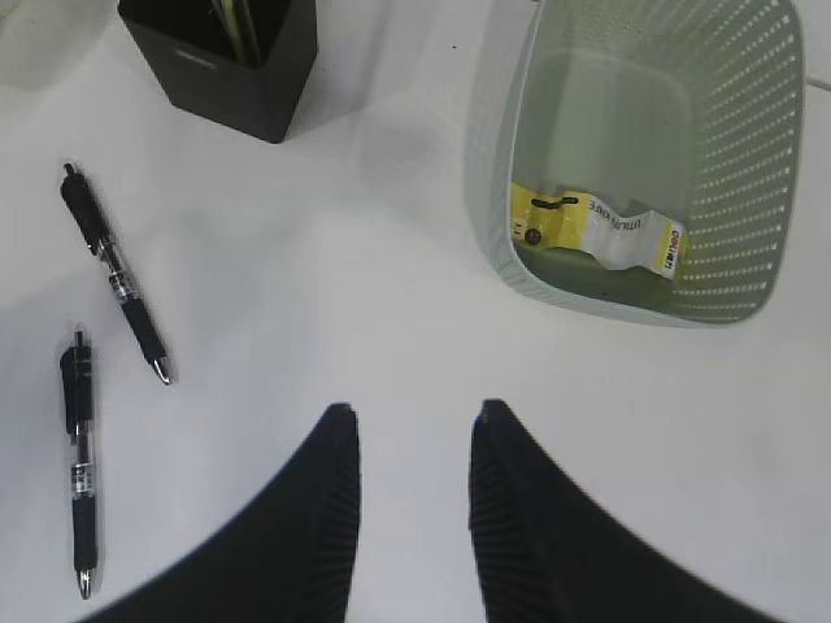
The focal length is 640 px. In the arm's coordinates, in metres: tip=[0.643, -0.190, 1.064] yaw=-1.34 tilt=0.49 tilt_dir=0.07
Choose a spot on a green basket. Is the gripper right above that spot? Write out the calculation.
Green basket: pixel (500, 195)
Spot straight below the gripper: (364, 353)
Error right in the picture ≈ 0.072 m
Error up in the picture ≈ 0.089 m
Picture right, in the arm's axes = (cos(yaw), sin(yaw)) = (cos(-1.34), sin(-1.34)) = (0.229, -0.973)
Picture up, in the arm's axes = (-sin(yaw), cos(yaw)) = (0.973, 0.229)
Move = error right · picture right + error up · picture up = 0.072 · (0.229, -0.973) + 0.089 · (0.973, 0.229) = (0.103, -0.050) m
Target = tip + move = (0.643, -0.190) + (0.103, -0.050) = (0.746, -0.240) m
Distance to move = √(0.103² + (-0.050)²) = 0.114 m
Lined up (within 0.02 m)? 0.114 ≥ 0.02, so no
